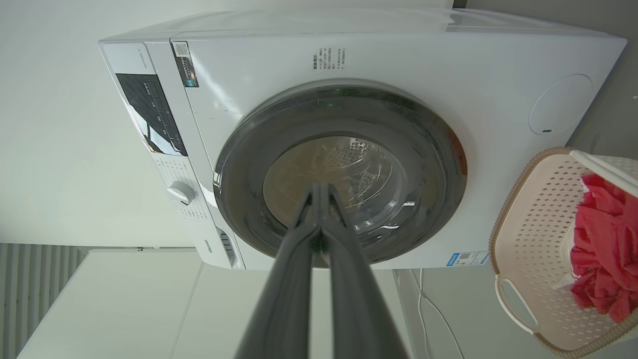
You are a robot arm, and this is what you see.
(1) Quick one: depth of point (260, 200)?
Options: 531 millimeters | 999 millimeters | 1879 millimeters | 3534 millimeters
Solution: 531 millimeters
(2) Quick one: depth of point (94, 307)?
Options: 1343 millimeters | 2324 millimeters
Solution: 1343 millimeters
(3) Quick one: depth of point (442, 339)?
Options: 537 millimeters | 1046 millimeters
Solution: 1046 millimeters
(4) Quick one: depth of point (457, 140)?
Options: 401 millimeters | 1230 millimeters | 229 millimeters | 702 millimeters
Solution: 401 millimeters
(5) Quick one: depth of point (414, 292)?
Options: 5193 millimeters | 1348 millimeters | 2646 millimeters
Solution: 1348 millimeters
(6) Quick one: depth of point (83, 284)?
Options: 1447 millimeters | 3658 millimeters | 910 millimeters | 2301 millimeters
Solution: 1447 millimeters
